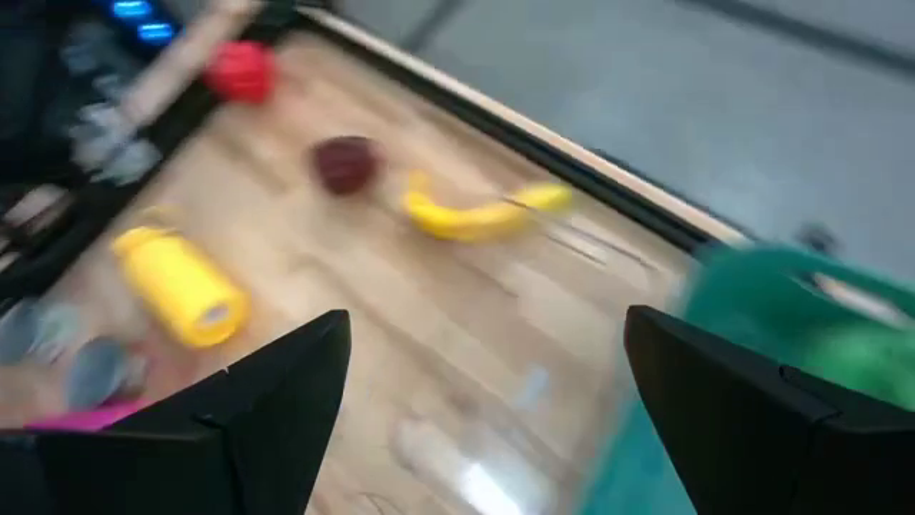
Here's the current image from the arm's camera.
Using only one horizontal arrow key, which one, right or left, walks a crosshair from the yellow bottle located at x=180, y=286 onto the banana?
Options: left | right
right

To put the yellow bottle located at x=180, y=286 dead centre, is aiming the camera a bit more to the right the correct fix?
Options: yes | no
no

